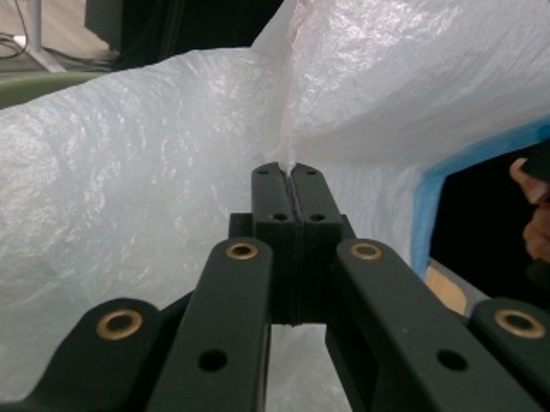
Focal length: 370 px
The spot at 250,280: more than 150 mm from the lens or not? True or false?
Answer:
False.
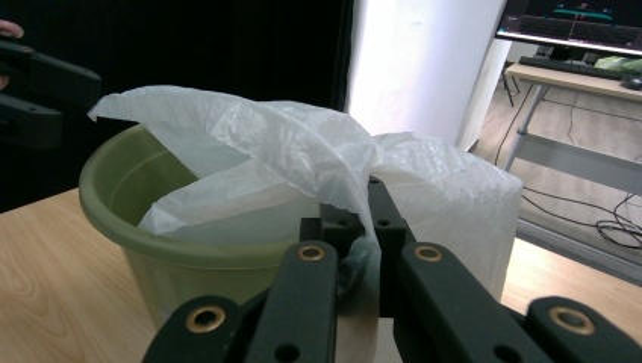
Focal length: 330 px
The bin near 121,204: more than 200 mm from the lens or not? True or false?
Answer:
True.
